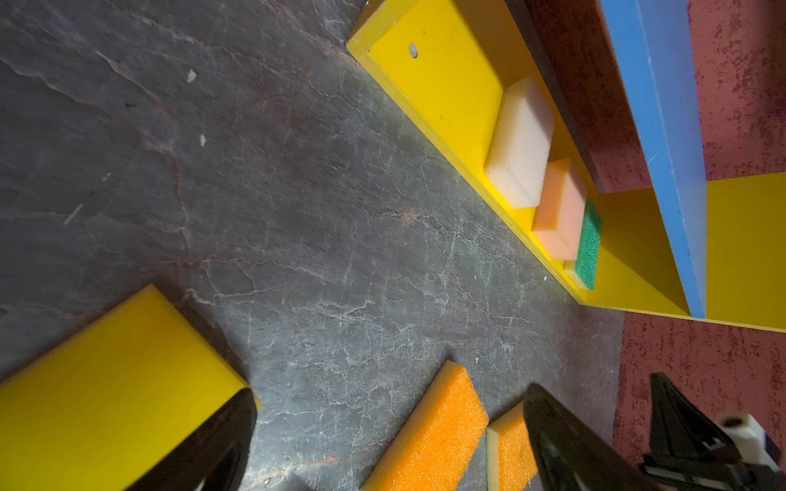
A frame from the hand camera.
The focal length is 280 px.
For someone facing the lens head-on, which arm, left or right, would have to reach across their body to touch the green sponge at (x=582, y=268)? right
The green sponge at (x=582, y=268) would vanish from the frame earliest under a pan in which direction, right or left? left
